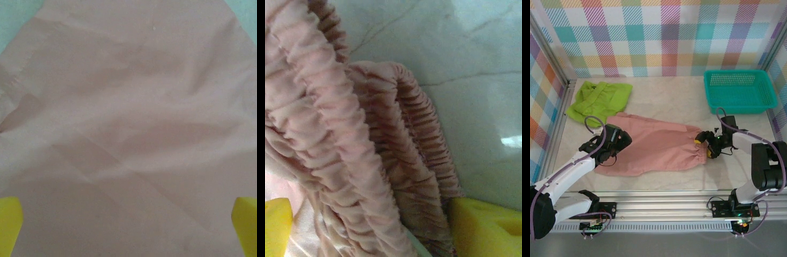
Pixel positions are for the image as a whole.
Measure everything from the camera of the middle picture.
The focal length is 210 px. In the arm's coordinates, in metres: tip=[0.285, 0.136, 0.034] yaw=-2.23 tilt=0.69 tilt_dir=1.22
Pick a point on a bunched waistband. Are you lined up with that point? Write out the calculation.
Bunched waistband: at (336, 139)
Where the gripper would land if lowered straight down: (369, 208)
Offset right in the image ~ -0.006 m
Offset up in the image ~ 0.042 m
Image right, in the arm's axes = (cos(yaw), sin(yaw)) = (cos(-2.23), sin(-2.23)) = (-0.612, -0.790)
Image up, in the arm's axes = (-sin(yaw), cos(yaw)) = (0.790, -0.612)
Move = offset right * image right + offset up * image up = -0.006 * (-0.612, -0.790) + 0.042 * (0.790, -0.612) = (0.037, -0.021) m
Target = tip + move = (0.285, 0.136) + (0.037, -0.021) = (0.322, 0.115) m
Length of the move = sqrt(0.037**2 + (-0.021)**2) = 0.043 m
Lined up (within 0.02 m)? 0.043 >= 0.02, so no
